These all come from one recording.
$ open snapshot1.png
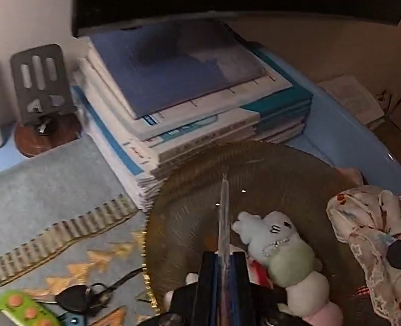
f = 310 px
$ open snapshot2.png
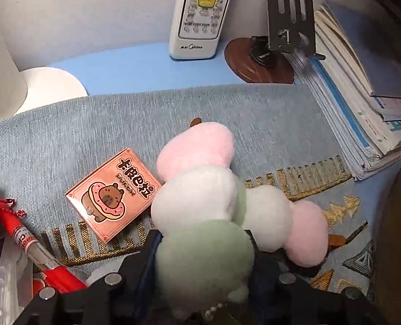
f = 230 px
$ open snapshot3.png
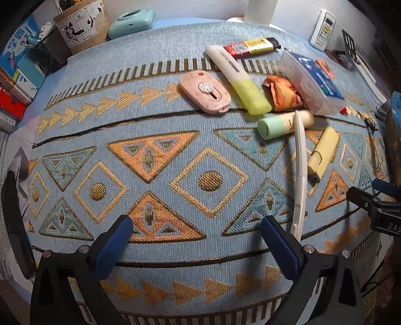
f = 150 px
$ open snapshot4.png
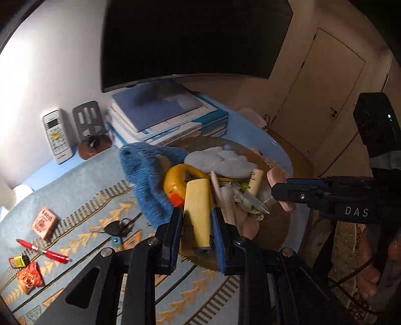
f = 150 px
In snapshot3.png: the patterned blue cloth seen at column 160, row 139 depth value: 0.13 metres
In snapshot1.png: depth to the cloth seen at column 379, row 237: 0.17 metres
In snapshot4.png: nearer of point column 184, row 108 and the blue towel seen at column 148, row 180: the blue towel seen at column 148, row 180
